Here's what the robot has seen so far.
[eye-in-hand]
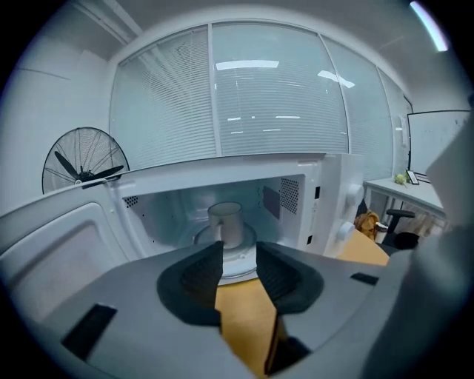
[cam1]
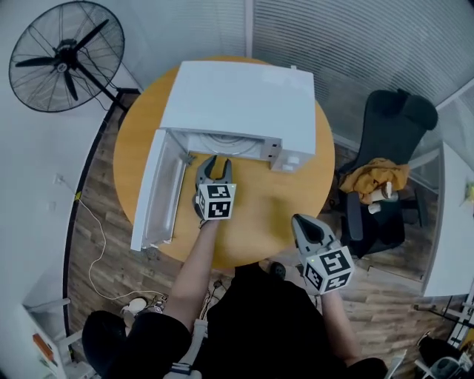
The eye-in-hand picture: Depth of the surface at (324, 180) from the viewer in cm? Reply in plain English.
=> Its depth is about 16.0 cm.
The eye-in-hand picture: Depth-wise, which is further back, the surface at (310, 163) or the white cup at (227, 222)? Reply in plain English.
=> The white cup at (227, 222) is more distant.
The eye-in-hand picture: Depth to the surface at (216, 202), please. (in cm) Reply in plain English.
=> Roughly 41.0 cm from the viewpoint.
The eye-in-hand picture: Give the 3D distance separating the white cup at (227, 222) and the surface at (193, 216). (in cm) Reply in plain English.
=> 23.3 cm
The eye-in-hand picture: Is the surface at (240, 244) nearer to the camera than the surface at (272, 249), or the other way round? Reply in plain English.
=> The surface at (272, 249) sits closer.
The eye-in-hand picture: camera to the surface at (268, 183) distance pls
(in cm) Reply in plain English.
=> 30.3 cm.
